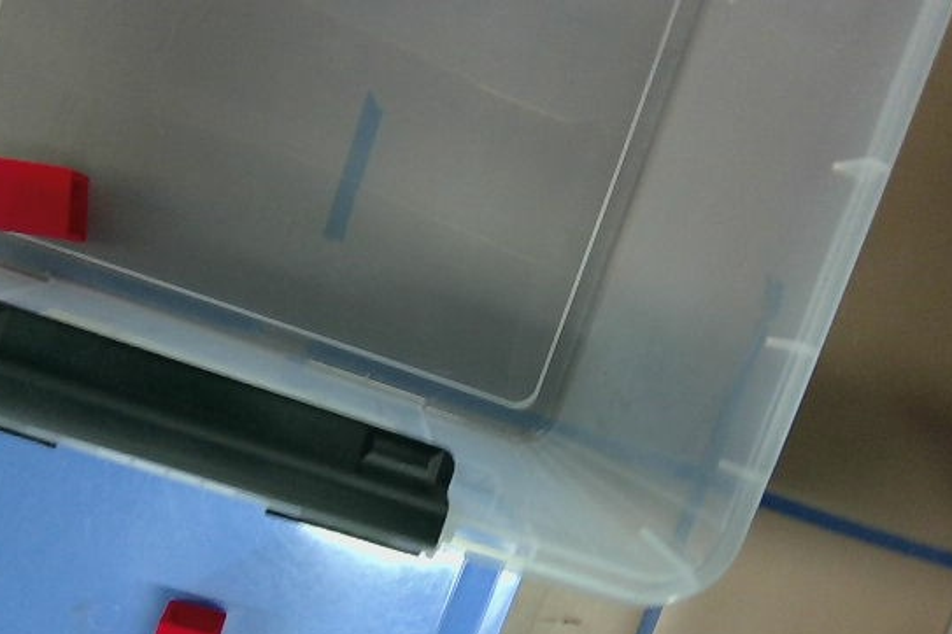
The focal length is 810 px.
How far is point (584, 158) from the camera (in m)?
0.420
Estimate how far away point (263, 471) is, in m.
0.250
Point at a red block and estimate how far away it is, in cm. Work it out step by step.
Location: (25, 197)
Edges: (10, 230), (20, 162)
Apparent span = sqrt((20 - 10)**2 + (230 - 162)**2) = 69 px
Physical span ~ 3.0 cm
Depth = focal length * physical span / apparent span = 810 * 3.0 / 69 = 35.2 cm
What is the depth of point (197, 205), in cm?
39.8
